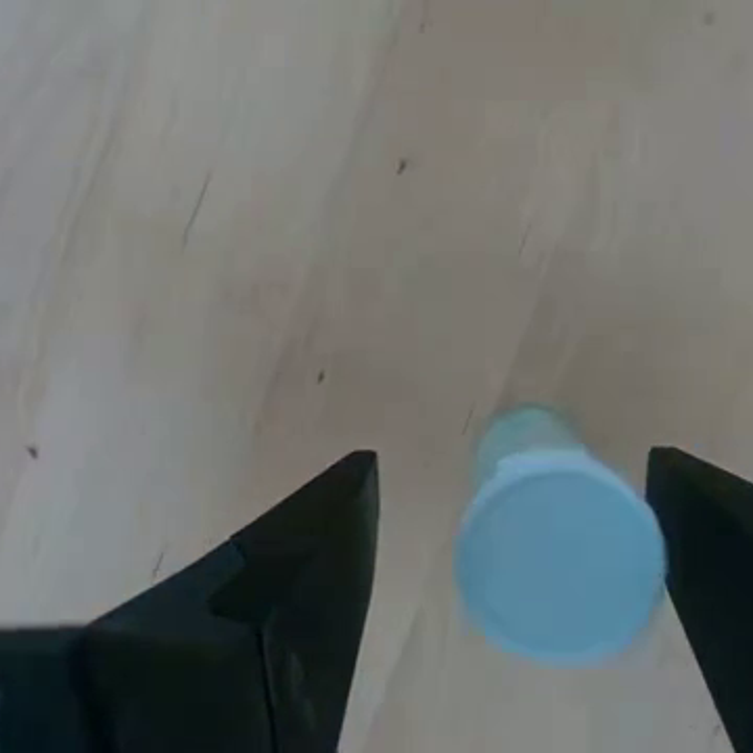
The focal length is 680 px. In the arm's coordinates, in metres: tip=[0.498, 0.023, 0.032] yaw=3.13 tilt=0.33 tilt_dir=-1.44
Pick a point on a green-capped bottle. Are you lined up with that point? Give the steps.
Green-capped bottle: pixel (557, 549)
Where the gripper would land: (515, 486)
Offset right in the image ≈ 0.004 m
Offset up in the image ≈ -0.002 m
Image right, in the arm's axes = (cos(yaw), sin(yaw)) = (cos(3.13), sin(3.13)) = (-1.000, 0.012)
Image up, in the arm's axes = (-sin(yaw), cos(yaw)) = (-0.012, -1.000)
Move = offset right · image right + offset up · image up = 0.004 · (-1.000, 0.012) + (-0.002) · (-0.012, -1.000) = (-0.004, 0.002) m
New position = tip + move = (0.498, 0.023) + (-0.004, 0.002) = (0.494, 0.025) m
Distance to move = √((-0.004)² + 0.002²) = 0.004 m
Lined up (within 0.02 m)? 0.004 < 0.02, so yes
